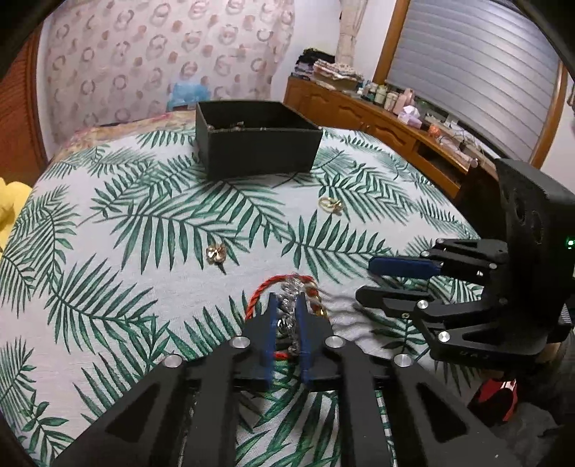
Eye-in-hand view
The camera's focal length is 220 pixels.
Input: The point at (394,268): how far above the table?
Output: 0.7 inches
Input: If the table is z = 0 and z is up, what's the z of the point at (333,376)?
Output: 2.4 inches
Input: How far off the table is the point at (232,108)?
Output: 1.7 inches
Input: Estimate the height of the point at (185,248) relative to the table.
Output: 0.0 inches
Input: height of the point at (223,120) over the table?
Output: 1.1 inches
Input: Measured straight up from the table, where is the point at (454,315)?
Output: 2.2 inches
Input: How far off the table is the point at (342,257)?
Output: 0.0 inches
